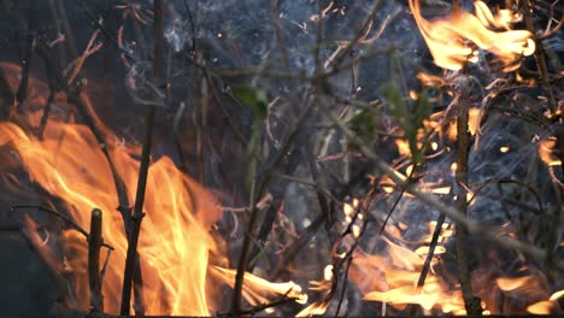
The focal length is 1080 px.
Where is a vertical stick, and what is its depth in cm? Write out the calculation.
Location: (462, 206)
Endpoints: (464, 93), (466, 312)
Size in pixels = sqrt((466 - 464)^2 + (312 - 93)^2) = 219 px
Physical size: about 34.7 cm
Depth = focal length * physical size / size in pixels = 1080 * 34.7 / 219 = 171.1 cm
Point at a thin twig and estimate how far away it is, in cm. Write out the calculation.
Location: (95, 260)
Endpoints: (95, 208), (95, 311)
Size in pixels = 311 - 208 = 103 px
Physical size: about 16.1 cm
Depth = focal length * physical size / size in pixels = 1080 * 16.1 / 103 = 168.8 cm
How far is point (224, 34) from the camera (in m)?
2.12
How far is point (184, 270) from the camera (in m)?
1.93
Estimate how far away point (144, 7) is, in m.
2.19
